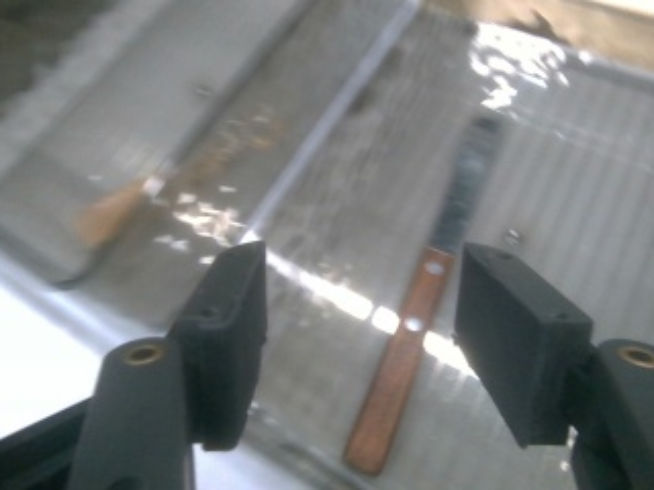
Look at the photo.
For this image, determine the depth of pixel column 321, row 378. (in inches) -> Looks like 7.7 in.
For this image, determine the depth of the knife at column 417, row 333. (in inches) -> Looks like 7.9 in.
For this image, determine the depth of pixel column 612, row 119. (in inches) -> Looks like 9.3 in.
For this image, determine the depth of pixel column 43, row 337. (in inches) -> Looks like 8.5 in.
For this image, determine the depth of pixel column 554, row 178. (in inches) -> Looks like 8.9 in.
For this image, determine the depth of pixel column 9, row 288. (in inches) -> Looks like 9.0 in.
